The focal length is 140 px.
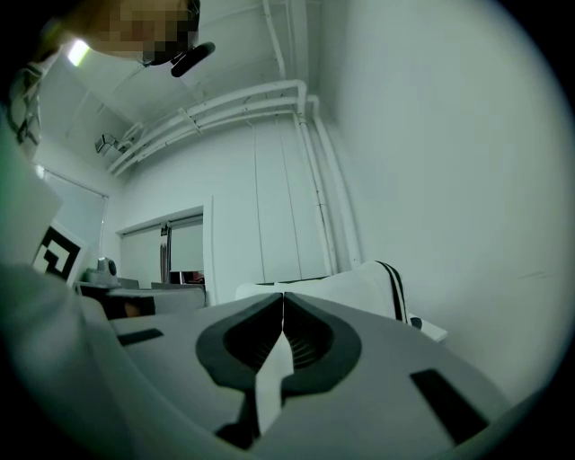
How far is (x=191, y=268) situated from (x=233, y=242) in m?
0.689

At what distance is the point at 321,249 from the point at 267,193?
2.207ft

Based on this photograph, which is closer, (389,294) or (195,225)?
(389,294)

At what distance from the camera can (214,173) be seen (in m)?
1.314

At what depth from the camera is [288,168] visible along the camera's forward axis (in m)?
1.224

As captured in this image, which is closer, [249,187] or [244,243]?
[244,243]

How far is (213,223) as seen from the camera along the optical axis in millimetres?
1199

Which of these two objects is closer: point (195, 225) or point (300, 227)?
point (300, 227)

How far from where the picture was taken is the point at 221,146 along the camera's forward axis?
54.59 inches

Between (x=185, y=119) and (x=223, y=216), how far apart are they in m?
1.248

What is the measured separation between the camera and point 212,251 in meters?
1.140

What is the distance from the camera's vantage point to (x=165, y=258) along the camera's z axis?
1.339 m

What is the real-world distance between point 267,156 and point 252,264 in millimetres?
1049

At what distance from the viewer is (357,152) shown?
107.1cm

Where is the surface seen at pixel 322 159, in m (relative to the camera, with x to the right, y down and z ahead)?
(0.347, -0.656, 1.211)

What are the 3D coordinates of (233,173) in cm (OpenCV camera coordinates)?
(-54.2, -54.5, 128.2)

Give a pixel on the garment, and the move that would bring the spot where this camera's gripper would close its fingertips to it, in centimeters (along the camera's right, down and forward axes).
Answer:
(359, 288), offset (10.7, 3.1, 5.5)

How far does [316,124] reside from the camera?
127.4cm
